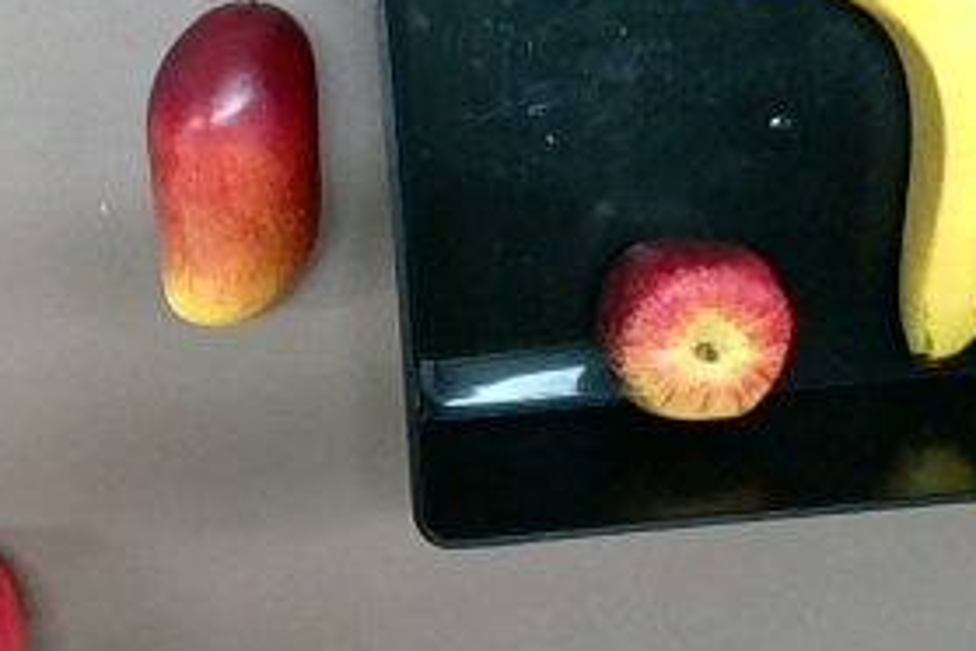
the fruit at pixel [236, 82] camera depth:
47.4 centimetres
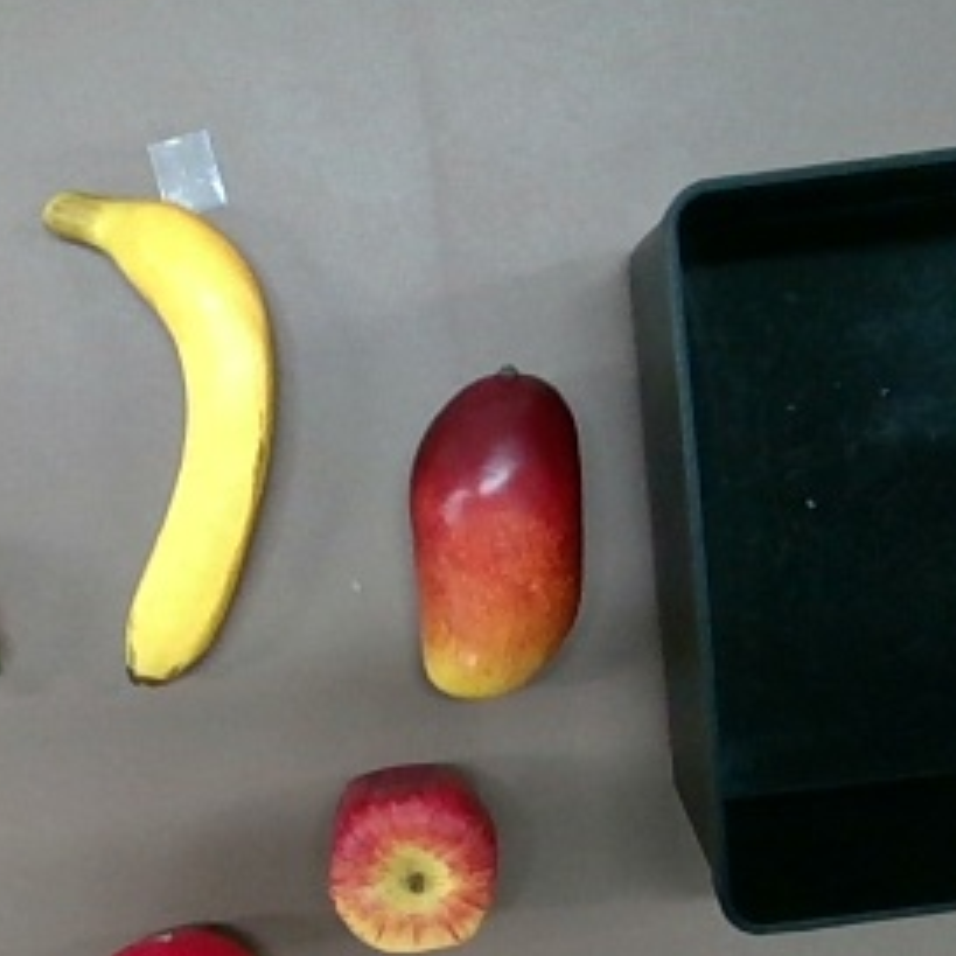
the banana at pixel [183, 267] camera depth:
49.6 centimetres
